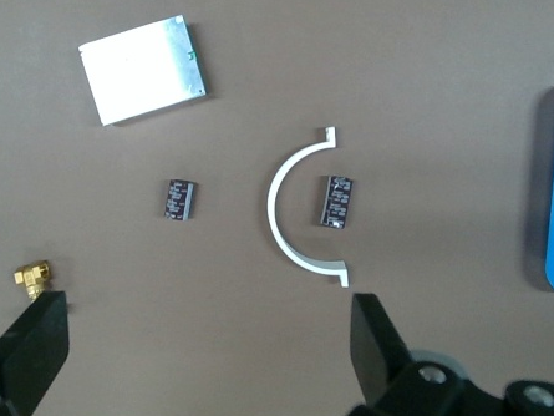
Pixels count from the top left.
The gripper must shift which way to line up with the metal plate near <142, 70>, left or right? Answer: My answer: left.
